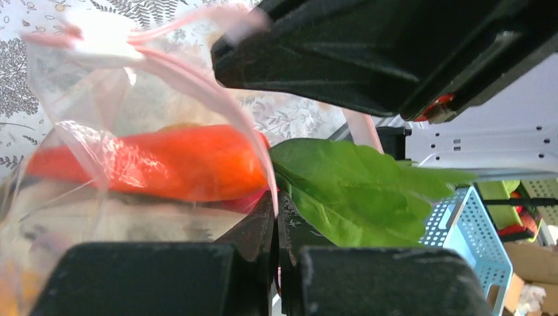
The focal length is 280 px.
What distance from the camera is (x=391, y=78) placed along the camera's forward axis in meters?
0.109

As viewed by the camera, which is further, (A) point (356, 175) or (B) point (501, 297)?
(B) point (501, 297)

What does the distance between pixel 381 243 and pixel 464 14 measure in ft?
0.306

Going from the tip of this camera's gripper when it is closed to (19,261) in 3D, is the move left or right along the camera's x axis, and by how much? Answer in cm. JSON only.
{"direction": "left", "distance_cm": 25.4}

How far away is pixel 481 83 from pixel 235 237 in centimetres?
10.1

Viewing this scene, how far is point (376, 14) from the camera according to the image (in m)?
0.085

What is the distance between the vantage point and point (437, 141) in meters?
0.406

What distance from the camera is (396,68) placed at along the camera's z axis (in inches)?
4.13

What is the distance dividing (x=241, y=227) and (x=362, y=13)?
7.7cm

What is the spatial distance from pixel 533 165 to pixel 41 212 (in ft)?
1.833

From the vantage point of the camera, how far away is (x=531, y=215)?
32.17 inches

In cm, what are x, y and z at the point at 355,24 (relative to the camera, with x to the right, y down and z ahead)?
(2.3, -4.3, 8.8)

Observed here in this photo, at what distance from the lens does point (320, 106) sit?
1.803ft

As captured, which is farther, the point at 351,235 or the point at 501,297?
the point at 501,297

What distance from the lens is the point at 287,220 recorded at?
9.9 cm

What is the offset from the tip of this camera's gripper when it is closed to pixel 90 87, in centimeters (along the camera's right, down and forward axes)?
(-23.1, -10.9, 19.4)

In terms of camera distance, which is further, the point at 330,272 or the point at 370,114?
the point at 370,114

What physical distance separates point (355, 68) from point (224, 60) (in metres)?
0.049

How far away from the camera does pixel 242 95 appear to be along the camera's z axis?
18.09 inches

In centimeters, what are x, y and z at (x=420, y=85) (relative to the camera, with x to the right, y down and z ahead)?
(5.3, -2.9, 10.6)

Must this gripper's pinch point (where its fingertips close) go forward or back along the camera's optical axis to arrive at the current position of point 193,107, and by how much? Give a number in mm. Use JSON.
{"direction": "forward", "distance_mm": 253}

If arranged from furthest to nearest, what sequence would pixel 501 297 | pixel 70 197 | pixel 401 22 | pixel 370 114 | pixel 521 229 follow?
1. pixel 521 229
2. pixel 501 297
3. pixel 70 197
4. pixel 370 114
5. pixel 401 22

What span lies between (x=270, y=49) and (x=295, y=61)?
0.011m

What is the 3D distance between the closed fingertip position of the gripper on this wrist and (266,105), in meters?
0.351

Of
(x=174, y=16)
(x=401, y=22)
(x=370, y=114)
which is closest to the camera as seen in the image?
(x=401, y=22)

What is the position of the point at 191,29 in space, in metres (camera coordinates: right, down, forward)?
(-0.135, -0.197, 0.423)

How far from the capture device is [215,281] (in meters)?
0.032
